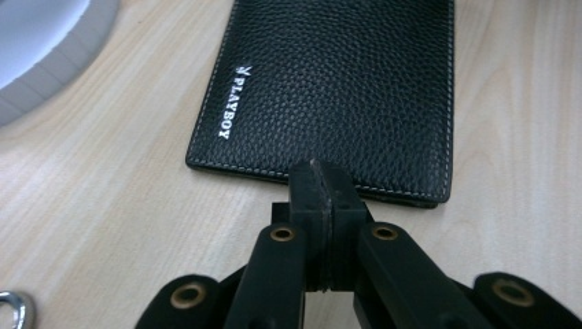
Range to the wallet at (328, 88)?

Roughly 12.2 cm.

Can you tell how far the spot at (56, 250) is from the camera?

It's roughly 11.3 cm from the lens.

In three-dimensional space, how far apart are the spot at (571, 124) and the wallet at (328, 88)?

It comes to 10.2 cm.

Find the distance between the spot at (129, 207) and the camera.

Roughly 11.8 cm from the viewpoint.

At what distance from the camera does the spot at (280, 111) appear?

11.9 cm or so.

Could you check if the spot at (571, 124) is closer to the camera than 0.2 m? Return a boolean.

true

